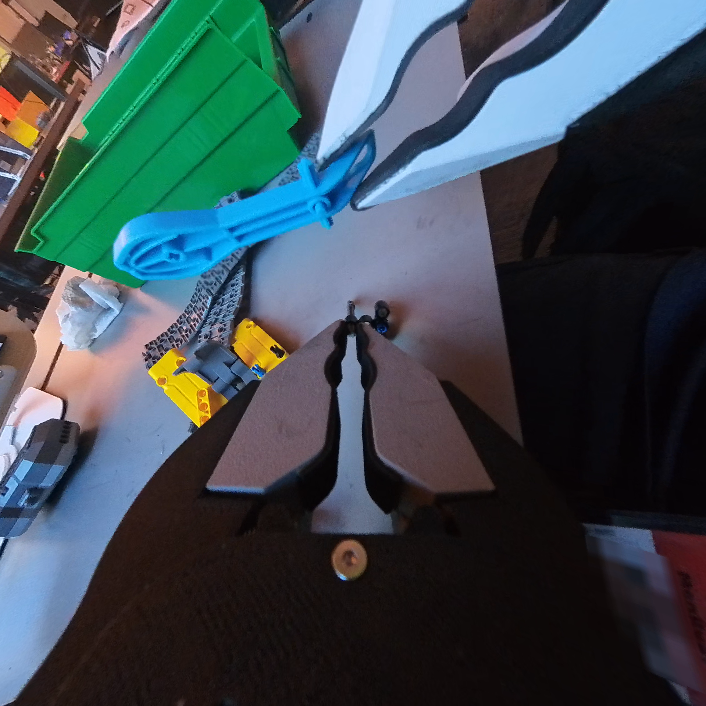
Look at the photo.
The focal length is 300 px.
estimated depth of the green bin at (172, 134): 235 millimeters.
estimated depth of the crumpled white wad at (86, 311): 364 millimeters.
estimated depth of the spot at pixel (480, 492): 64 millimeters.
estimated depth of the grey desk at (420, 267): 172 millimeters.
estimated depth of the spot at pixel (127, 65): 336 millimeters.
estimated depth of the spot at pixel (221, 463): 70 millimeters.
